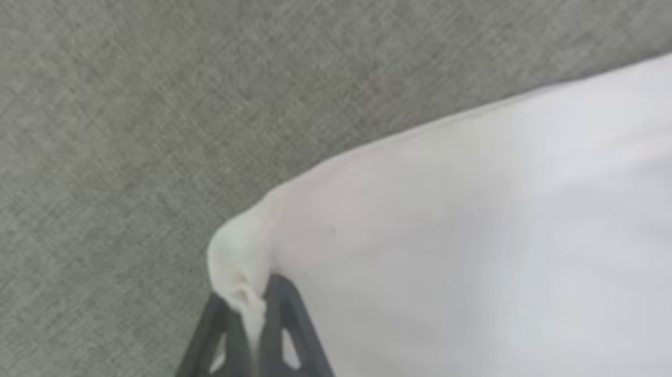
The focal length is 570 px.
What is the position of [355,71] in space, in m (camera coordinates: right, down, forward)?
(0.004, -0.023, 0.119)

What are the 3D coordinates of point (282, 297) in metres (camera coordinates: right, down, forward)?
(-0.009, 0.019, 0.098)

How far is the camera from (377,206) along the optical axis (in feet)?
0.388

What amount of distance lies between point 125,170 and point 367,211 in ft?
0.171

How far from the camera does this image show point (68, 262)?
12.1 cm

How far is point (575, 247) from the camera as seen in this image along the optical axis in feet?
0.392

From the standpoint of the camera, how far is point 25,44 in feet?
0.390

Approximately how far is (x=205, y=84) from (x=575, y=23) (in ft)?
0.243

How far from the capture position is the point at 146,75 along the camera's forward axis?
0.119 meters

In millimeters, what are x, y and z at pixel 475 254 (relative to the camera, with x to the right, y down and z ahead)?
(29, 14, 120)

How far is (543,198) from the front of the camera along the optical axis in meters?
0.119

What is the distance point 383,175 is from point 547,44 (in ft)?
0.133

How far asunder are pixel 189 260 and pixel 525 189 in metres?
0.071

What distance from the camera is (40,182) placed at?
0.120m

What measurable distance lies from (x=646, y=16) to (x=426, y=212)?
0.185 feet

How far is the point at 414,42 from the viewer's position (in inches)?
4.66

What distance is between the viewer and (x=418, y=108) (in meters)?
0.119
